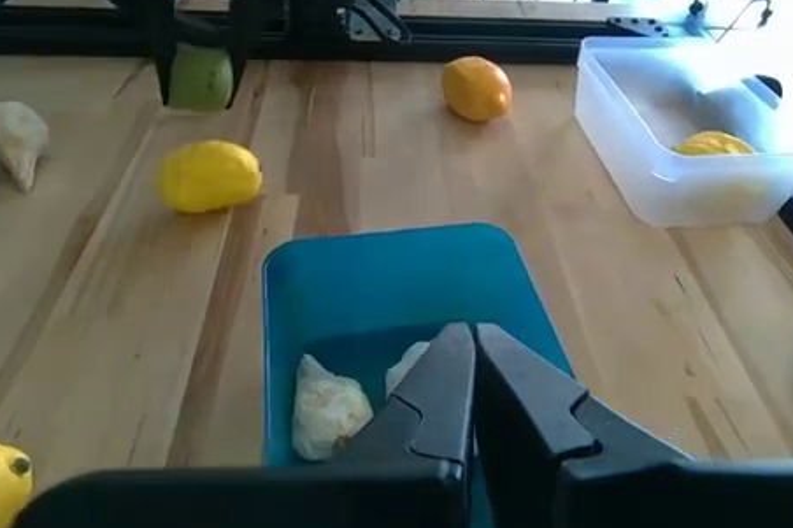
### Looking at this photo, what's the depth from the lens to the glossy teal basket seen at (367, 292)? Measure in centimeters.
30.9

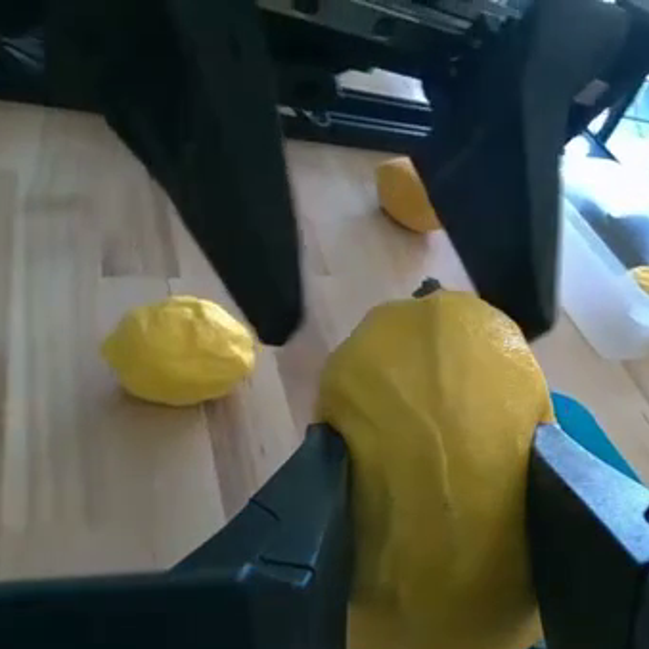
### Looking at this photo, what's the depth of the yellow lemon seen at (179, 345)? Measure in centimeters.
28.5

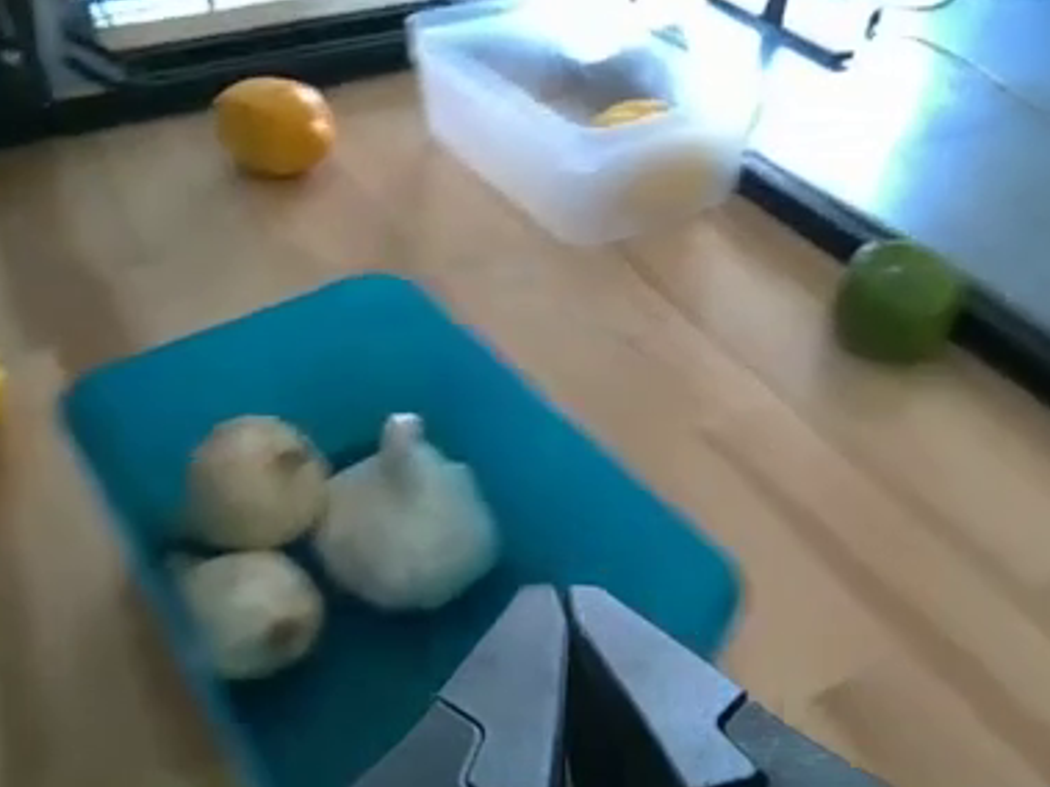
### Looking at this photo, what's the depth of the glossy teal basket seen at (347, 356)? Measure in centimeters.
32.9

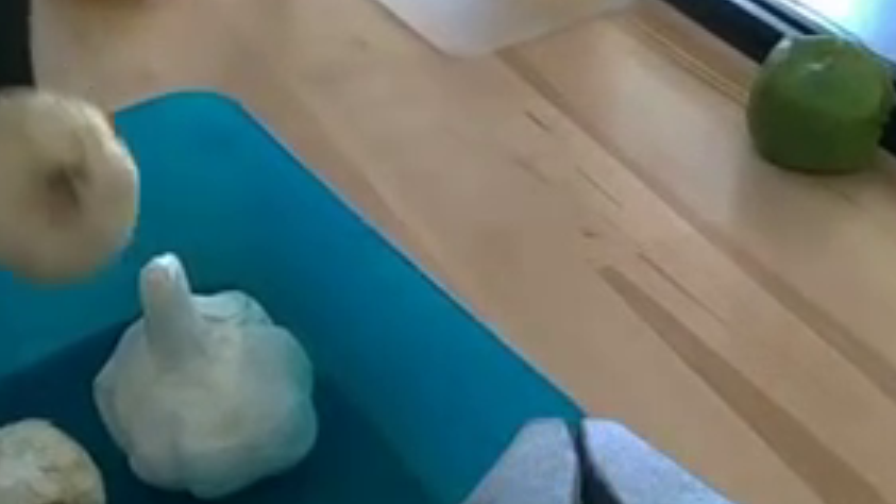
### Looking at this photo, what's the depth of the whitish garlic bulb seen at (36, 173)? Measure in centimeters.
21.6

